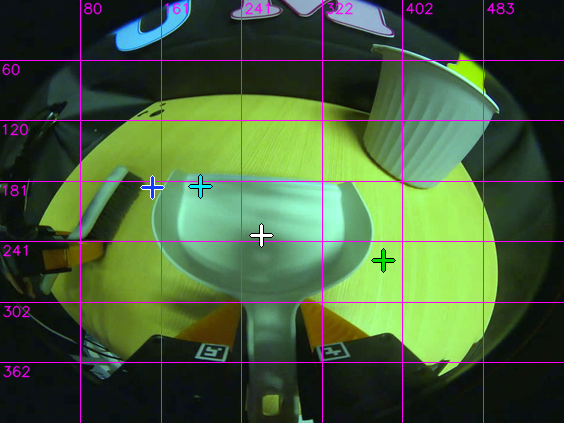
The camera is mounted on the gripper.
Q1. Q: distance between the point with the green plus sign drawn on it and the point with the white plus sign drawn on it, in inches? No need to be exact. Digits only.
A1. 5

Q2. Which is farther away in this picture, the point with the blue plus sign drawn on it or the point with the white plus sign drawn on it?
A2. point with the blue plus sign drawn on it

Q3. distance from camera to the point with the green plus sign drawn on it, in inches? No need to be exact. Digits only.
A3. 6

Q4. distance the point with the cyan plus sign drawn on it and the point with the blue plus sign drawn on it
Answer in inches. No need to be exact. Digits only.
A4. 3

